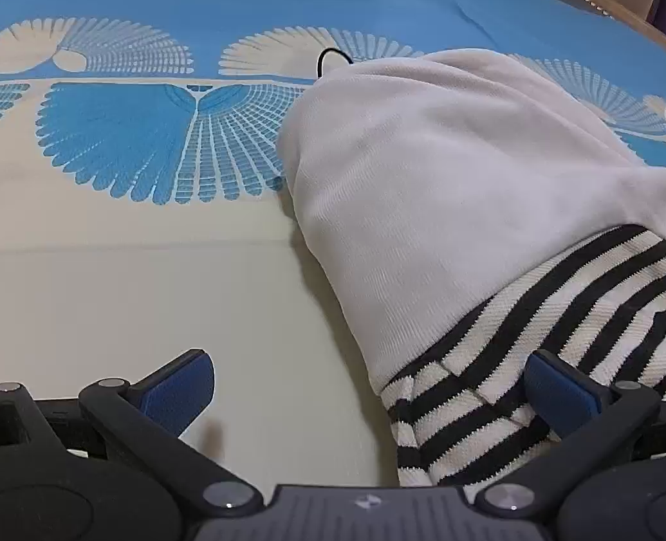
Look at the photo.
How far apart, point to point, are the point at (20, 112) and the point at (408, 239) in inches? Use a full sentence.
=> The point at (20, 112) and the point at (408, 239) are 12.8 inches apart.
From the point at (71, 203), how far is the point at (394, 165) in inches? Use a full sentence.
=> The distance separating the point at (71, 203) and the point at (394, 165) is roughly 7.6 inches.
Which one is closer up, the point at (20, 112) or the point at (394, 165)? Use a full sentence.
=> Of the point at (20, 112) and the point at (394, 165), nearest the camera position is the point at (394, 165).
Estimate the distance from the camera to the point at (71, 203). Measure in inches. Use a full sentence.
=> The camera's distance to the point at (71, 203) comes out to 10.1 inches.
